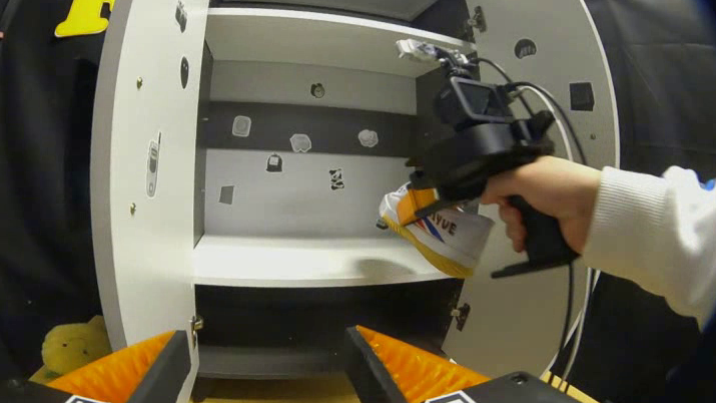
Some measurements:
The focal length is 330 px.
Query: Can you tell me whether the spot at <277, 69> or the spot at <147, 206> is closer to the camera?
Result: spot at <147, 206>
Query: Point to any stickers, then give the depth in cm. If something is missing from the image, reply none.
Result: <300, 142>, 68 centimetres
